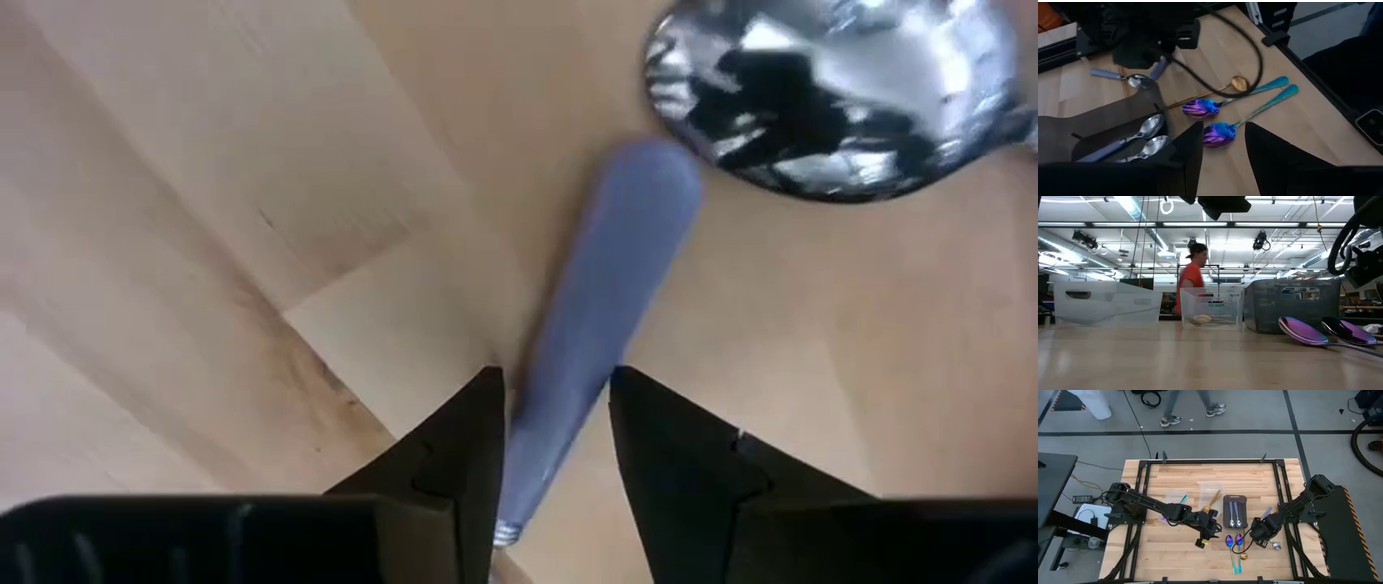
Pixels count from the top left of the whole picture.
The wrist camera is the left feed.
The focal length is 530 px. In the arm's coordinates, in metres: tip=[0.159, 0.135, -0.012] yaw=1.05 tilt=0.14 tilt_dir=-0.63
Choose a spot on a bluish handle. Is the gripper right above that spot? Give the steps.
Bluish handle: pixel (592, 325)
Where the gripper would land: (565, 383)
Gap right in the picture ≈ 0.004 m
Gap up in the picture ≈ 0.016 m
Picture right, in the arm's axes = (cos(yaw), sin(yaw)) = (cos(1.05), sin(1.05)) = (0.498, 0.867)
Picture up, in the arm's axes = (-sin(yaw), cos(yaw)) = (-0.867, 0.498)
Move = gap right × picture right + gap up × picture up = 0.004 × (0.498, 0.867) + 0.016 × (-0.867, 0.498) = (-0.012, 0.011) m
Target = tip + move = (0.159, 0.135) + (-0.012, 0.011) = (0.147, 0.146) m
Distance to move = √((-0.012)² + 0.011²) = 0.016 m
Lined up (within 0.02 m)? 0.016 < 0.02, so yes
